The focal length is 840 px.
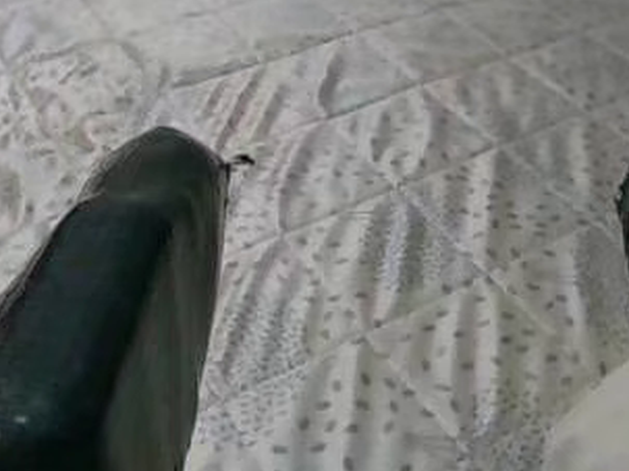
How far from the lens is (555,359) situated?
0.51 meters

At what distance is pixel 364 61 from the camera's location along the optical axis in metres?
0.72

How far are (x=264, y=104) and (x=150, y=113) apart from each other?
0.298ft

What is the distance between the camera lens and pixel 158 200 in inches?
3.03

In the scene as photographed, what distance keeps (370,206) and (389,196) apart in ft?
0.06

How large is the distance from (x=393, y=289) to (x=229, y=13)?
1.162 ft

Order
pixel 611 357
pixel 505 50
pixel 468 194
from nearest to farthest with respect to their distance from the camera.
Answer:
1. pixel 611 357
2. pixel 468 194
3. pixel 505 50

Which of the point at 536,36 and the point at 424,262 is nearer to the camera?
the point at 424,262

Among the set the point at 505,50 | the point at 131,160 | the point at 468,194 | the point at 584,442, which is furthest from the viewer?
the point at 505,50

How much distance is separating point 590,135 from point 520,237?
13.3 centimetres

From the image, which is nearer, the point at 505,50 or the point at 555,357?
the point at 555,357

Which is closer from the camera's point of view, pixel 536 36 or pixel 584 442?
pixel 584 442

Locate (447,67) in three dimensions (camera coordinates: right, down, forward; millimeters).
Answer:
(115, -146, 713)

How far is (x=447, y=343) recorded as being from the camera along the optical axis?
516 millimetres

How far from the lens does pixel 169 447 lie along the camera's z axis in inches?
3.18

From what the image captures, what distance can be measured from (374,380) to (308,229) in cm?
12.7

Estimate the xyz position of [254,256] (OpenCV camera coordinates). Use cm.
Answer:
(-3.9, 1.3, 56.5)

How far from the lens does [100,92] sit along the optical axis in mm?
688

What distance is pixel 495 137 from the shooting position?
2.133ft

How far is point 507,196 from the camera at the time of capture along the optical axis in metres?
0.60

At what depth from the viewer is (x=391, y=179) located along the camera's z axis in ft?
2.02

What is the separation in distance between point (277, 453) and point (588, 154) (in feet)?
1.11

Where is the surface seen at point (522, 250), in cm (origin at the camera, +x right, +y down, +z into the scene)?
(14.1, 1.0, 56.8)
